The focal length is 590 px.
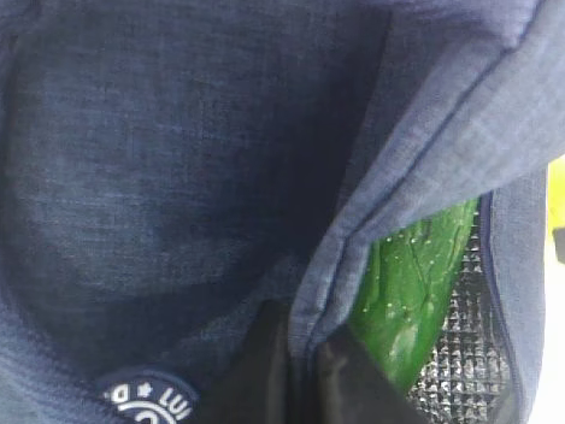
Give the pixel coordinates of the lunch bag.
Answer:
[169,194]

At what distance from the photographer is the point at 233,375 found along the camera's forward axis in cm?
8.9

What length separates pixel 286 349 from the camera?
0.329 ft

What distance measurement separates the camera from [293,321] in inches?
3.98

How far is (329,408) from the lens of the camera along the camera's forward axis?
3.23 inches

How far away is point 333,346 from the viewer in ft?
0.32

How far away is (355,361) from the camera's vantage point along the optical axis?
0.09 m

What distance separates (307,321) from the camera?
100 millimetres

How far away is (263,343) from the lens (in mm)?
98
